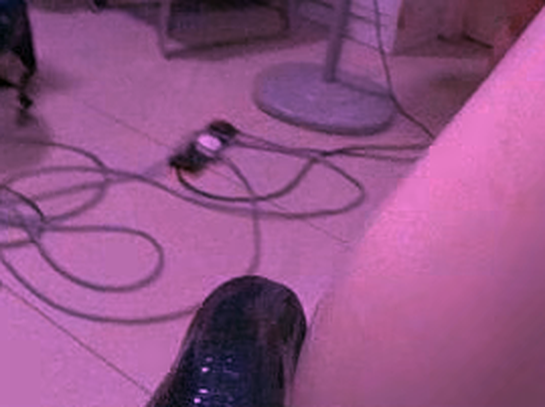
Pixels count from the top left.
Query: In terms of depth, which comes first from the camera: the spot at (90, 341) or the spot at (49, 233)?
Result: The spot at (90, 341) is closer.
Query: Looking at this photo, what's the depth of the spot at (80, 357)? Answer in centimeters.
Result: It's 107.7 cm away.
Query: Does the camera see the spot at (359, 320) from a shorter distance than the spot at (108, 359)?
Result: Yep
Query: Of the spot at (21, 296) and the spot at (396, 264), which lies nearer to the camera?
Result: Closer: the spot at (396, 264)
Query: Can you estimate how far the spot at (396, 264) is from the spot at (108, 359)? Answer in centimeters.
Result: About 106.2 cm.
